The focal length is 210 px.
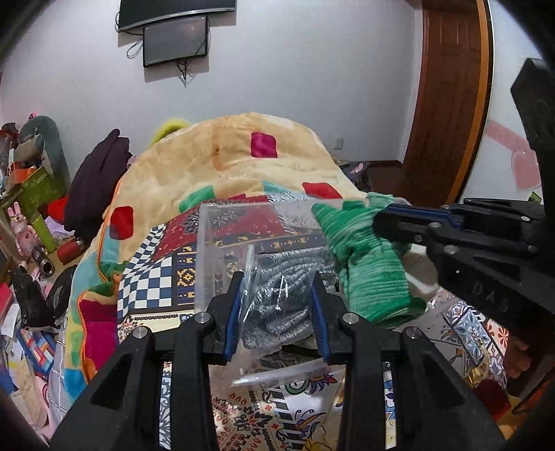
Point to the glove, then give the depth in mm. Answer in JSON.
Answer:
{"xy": [364, 263], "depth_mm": 125}

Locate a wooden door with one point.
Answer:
(447,97)

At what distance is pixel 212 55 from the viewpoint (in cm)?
96.3

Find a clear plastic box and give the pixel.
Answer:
[222, 243]

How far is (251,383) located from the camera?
8.4cm

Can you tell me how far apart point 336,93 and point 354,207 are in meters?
1.642

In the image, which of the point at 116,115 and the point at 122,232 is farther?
the point at 116,115

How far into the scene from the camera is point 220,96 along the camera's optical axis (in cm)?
116.2

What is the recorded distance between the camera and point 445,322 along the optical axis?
176 mm

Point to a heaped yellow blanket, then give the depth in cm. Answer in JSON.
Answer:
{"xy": [242, 156], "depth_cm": 59.3}

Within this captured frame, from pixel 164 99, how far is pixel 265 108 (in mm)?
686

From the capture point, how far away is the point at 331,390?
13.3 centimetres

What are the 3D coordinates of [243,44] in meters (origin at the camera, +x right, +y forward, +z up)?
(-0.216, 0.976, 1.129)

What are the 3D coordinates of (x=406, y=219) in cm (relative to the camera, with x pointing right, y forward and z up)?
(7.7, 11.2, 0.3)

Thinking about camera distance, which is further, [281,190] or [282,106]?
[282,106]

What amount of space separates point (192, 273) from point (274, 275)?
5.38 inches

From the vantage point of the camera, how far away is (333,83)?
1.326 metres

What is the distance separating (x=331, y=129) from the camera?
62.46 inches

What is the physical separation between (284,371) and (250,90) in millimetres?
1478

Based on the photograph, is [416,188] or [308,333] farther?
[416,188]

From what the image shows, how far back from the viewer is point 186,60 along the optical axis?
3.021 ft

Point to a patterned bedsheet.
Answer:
[277,409]
